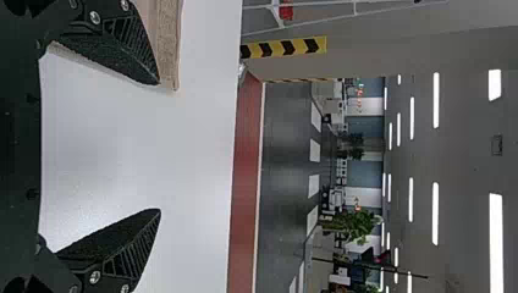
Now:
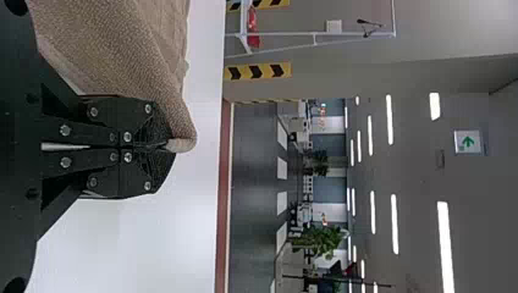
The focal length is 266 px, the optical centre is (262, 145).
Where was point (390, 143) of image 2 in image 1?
[435, 127]
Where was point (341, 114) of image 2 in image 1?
[380, 95]
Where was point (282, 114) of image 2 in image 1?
[317, 94]
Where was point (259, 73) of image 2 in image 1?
[292, 49]
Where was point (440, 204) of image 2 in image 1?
[493, 196]
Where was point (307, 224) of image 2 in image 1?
[339, 208]
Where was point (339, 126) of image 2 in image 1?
[377, 108]
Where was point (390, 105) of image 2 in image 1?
[437, 85]
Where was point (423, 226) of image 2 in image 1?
[469, 218]
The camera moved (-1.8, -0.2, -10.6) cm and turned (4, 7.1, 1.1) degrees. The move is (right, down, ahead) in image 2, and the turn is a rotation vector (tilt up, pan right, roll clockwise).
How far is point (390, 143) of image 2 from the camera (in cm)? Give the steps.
Same point in image 1: (435, 127)
Lens distortion: small
Corrected for the turn = (435, 127) rotated by (-4, -7.1, -1.1) degrees = (391, 143)
Shift in x = 391 − 390 = 1 px, too small to triangulate
Estimated depth ≈ 626.5 cm
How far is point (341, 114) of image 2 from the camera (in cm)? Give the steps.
Same point in image 1: (380, 95)
Lens distortion: small
Corrected for the turn = (380, 95) rotated by (-4, -7.1, -1.1) degrees = (341, 114)
Shift in x = 341 − 341 = 0 px, too small to triangulate
Estimated depth ≈ 1074.6 cm
